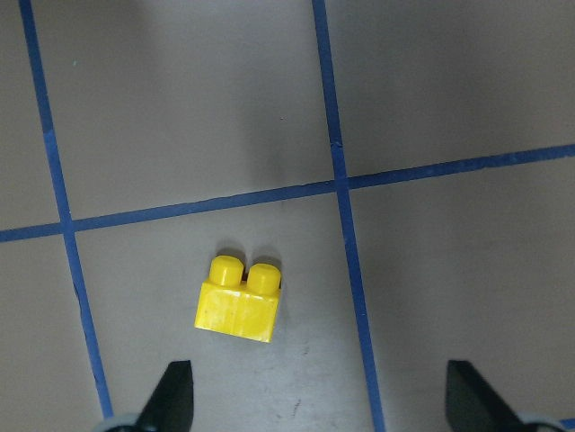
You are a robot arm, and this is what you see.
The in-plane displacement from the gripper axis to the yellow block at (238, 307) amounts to 2.1 inches to the left and 1.3 inches down.
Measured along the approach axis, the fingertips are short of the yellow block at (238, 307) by 6.6 inches.
